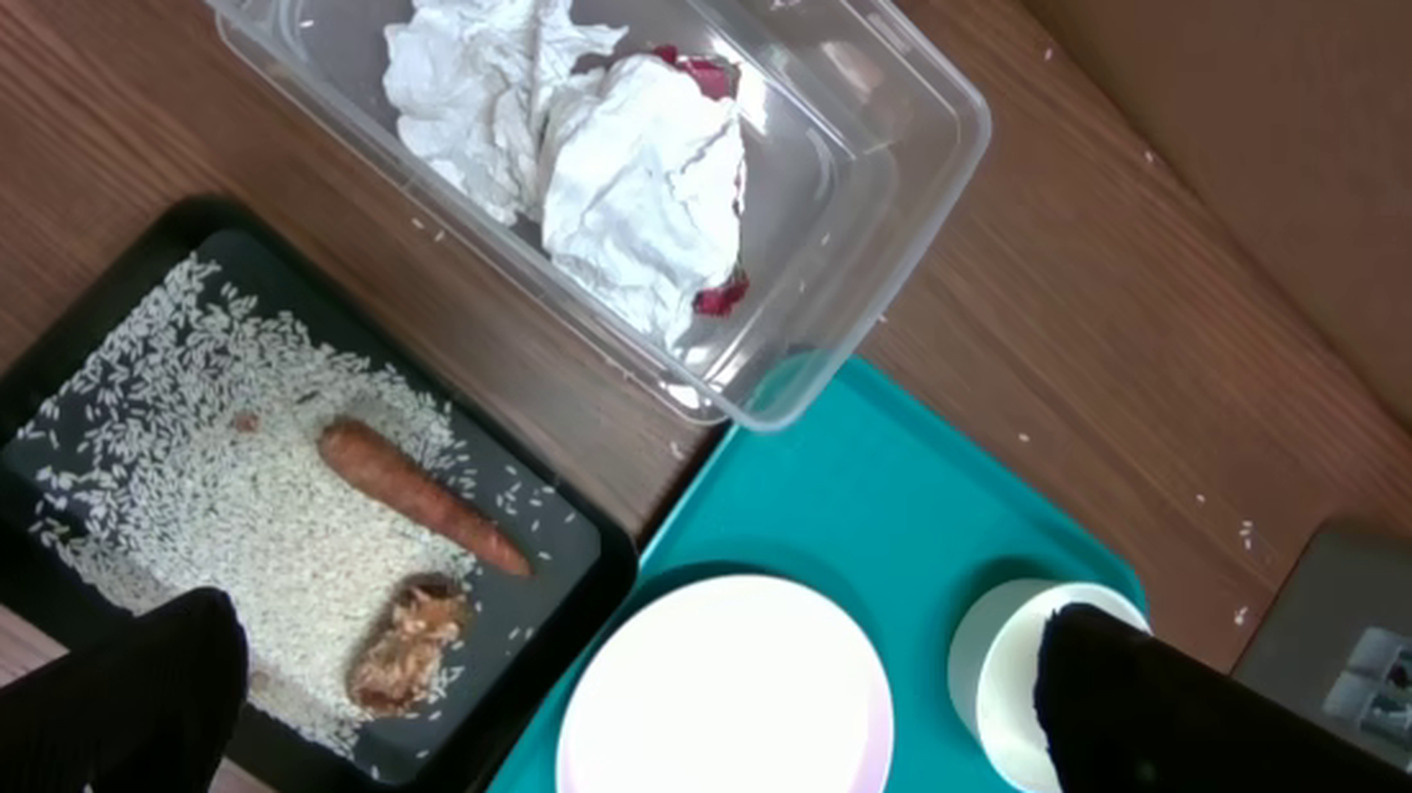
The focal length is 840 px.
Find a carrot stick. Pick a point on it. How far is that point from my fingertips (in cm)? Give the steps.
Where the fingertips would meet: at (637, 637), depth ≈ 9.5 cm
Carrot stick: at (365, 458), depth ≈ 38.4 cm
Forward = object depth - fingertip depth = 38.4 - 9.5 = 28.9 cm
Right of the fingertips ≈ -12.8 cm
Down from the fingertips ≈ 2.0 cm
Total distance = √(forward² + right² + down²) = √(28.9² + (-12.8)² + 2.0²) = 31.7 cm
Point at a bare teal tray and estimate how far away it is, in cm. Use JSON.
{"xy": [861, 504], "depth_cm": 47.4}
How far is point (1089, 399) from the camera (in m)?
0.52
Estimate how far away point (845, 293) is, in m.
0.41
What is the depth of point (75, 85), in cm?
37.4
